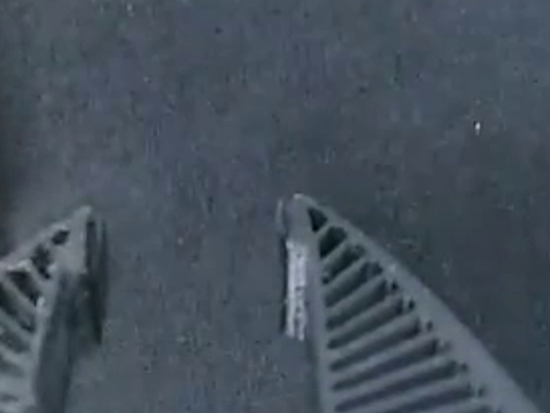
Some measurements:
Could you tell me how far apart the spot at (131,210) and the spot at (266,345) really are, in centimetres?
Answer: Approx. 4.4cm
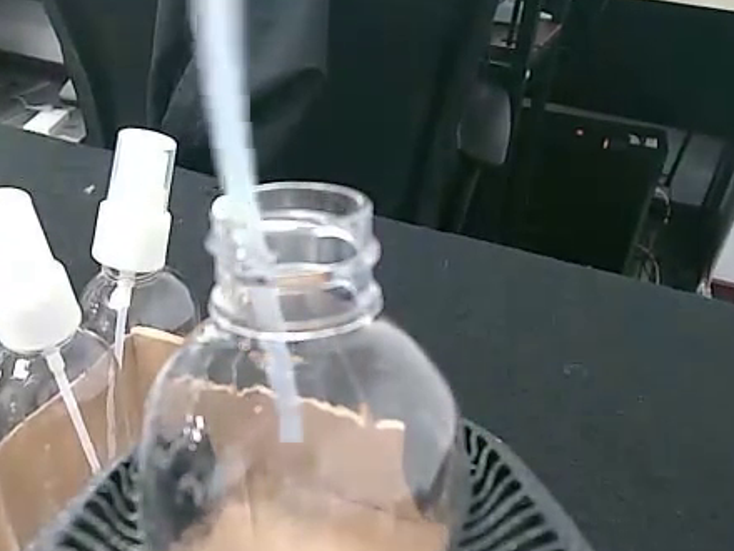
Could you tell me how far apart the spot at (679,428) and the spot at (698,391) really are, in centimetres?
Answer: Approx. 2.9cm
